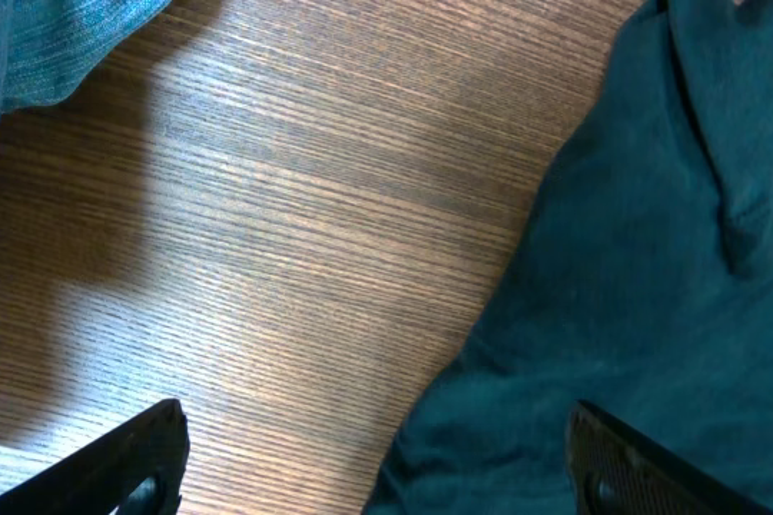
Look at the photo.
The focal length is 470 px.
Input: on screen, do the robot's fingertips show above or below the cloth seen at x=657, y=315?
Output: In the 2D image, the robot's fingertips are below the cloth seen at x=657, y=315.
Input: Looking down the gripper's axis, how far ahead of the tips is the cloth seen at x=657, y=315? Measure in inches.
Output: 2.7 in in the pointing direction.
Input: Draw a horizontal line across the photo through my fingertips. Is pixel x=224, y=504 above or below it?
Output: Pixel x=224, y=504 appears below the fingertips in the photo.
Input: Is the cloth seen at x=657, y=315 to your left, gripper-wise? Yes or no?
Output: No
